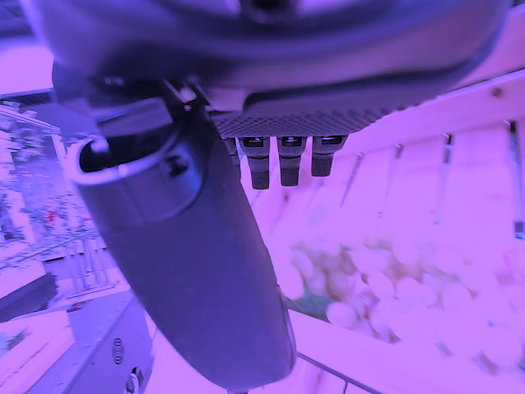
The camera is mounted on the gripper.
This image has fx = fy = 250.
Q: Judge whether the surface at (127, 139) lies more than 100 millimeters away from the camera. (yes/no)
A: no
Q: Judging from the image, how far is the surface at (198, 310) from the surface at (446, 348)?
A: I get 101 millimeters.
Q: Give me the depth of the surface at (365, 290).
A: It's roughly 144 millimeters from the lens.
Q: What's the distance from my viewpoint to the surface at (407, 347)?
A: Estimated at 103 millimeters.
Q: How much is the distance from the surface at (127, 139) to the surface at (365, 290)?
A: approx 144 millimeters
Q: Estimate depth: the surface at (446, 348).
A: I'd say 97 millimeters.
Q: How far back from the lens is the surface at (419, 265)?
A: Around 136 millimeters.
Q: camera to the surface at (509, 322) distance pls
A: Estimated at 93 millimeters.
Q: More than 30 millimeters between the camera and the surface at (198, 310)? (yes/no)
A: yes
